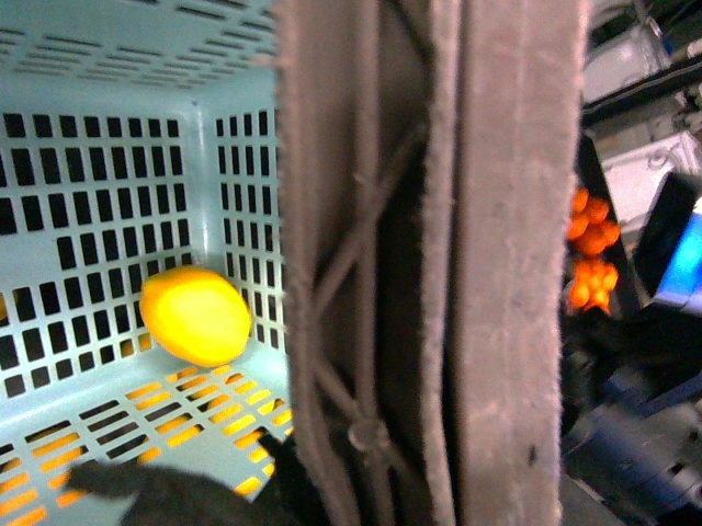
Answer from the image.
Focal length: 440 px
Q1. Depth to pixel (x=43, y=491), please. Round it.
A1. 9 in.

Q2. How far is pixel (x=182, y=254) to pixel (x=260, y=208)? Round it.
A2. 3 in.

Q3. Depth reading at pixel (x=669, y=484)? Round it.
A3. 6 in.

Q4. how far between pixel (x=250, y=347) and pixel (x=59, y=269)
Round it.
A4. 6 in.

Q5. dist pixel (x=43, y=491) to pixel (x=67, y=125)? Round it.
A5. 8 in.

